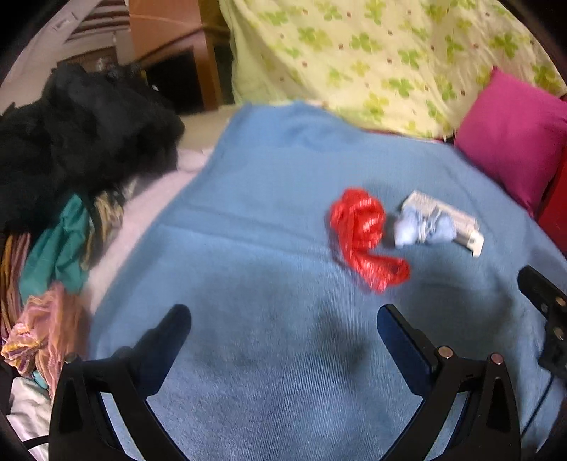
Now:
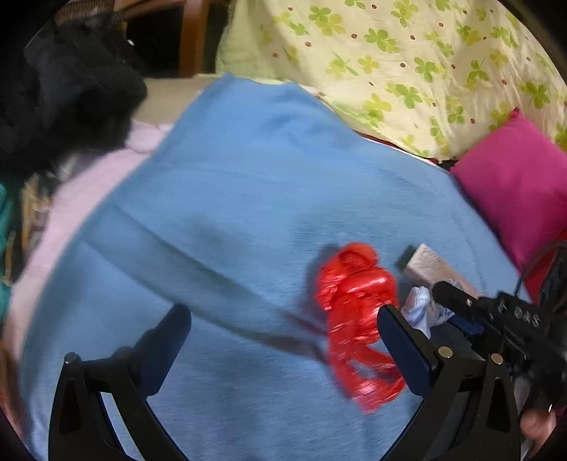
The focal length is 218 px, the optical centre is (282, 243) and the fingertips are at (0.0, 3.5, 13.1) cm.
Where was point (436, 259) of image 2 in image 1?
[428, 199]
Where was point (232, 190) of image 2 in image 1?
[267, 182]
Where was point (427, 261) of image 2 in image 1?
[420, 200]
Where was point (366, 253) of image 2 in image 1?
[358, 190]
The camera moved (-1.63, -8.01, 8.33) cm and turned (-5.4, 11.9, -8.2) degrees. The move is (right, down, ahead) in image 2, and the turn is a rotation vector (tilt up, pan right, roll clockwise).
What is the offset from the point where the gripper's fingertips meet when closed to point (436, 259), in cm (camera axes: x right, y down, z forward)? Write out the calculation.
In image 1: (428, 199)
Lens distortion: too large to triangulate
Estimated depth ≈ 19.7 cm
Right of the camera ≈ 16.9 cm
Down from the camera ≈ 1.7 cm
From the fingertips = (right, down, depth) - fingertips = (16.9, 1.7, 19.7) - (0.0, 3.5, 13.1) = (16.9, -1.8, 6.6) cm
Would closing now pinch that exact spot? no
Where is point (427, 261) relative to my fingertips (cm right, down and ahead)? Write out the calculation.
In image 1: (420, 200)
Lens distortion: too large to triangulate
Estimated depth ≈ 19.5 cm
Right of the camera ≈ 15.4 cm
Down from the camera ≈ 1.9 cm
From the fingertips = (right, down, depth) - fingertips = (15.4, 1.9, 19.5) - (0.0, 3.5, 13.1) = (15.4, -1.6, 6.4) cm
Would closing now pinch that exact spot? no
